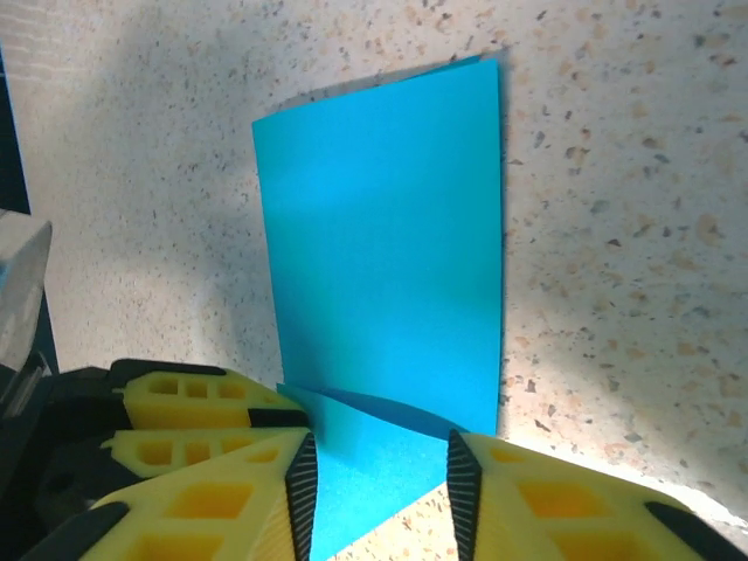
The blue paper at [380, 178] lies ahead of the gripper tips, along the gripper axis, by 0.07 m.
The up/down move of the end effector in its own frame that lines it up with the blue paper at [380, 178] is 0.04 m up.
